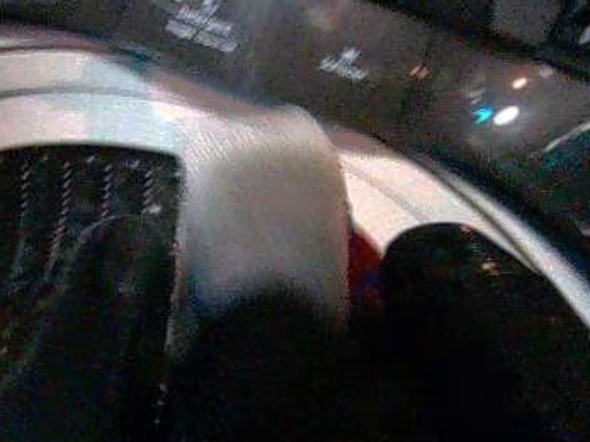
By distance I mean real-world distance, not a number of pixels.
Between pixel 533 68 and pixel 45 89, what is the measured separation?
1.082ft

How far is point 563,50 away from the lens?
0.444 m

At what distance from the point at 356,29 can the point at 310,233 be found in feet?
1.229

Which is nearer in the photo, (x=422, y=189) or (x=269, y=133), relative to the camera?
(x=269, y=133)

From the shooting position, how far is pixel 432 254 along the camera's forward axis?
89 mm

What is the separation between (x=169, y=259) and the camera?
0.086 meters

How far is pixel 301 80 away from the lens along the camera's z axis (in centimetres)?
45.9

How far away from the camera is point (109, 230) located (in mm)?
87

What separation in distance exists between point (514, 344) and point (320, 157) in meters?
0.042

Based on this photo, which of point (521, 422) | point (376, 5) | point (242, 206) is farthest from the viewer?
point (376, 5)

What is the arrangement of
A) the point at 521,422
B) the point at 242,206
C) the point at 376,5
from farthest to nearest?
the point at 376,5, the point at 242,206, the point at 521,422

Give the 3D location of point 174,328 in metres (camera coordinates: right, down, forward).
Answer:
(-0.015, 0.013, 0.084)

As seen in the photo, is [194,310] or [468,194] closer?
[194,310]

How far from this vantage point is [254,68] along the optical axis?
1.497ft

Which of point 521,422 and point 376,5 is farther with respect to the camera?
point 376,5

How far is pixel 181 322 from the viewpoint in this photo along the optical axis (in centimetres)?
8.5

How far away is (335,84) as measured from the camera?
461 mm

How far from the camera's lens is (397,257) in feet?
0.303

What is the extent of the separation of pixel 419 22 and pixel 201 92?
15.6 cm

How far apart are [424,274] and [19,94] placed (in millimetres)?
436

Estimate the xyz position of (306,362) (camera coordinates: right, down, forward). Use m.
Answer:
(0.001, 0.016, 0.080)

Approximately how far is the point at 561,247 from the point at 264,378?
0.427 m

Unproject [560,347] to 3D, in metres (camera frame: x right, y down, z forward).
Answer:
(0.026, 0.012, 0.070)
